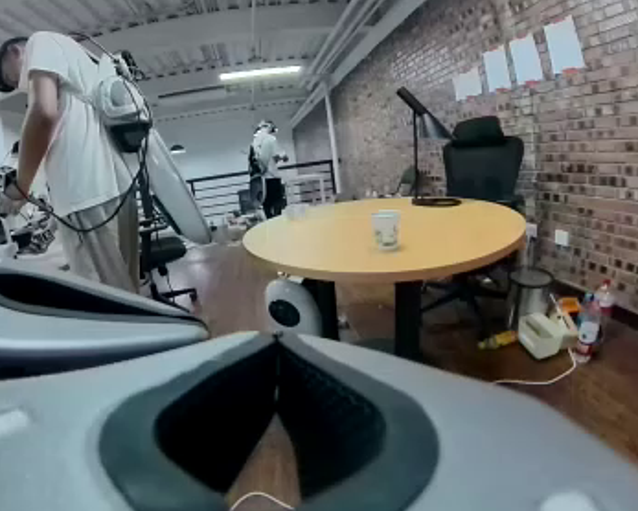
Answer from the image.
more distant: point (208,168) or the cup at (385,228):
point (208,168)
more distant: point (94,22) or point (355,76):
point (355,76)
more distant: point (357,258) or point (162,41):
point (162,41)
Distance (the cup at (385,228), point (67,50)):
3.7 feet
range point (162,41) to point (357,258):
11.5 feet
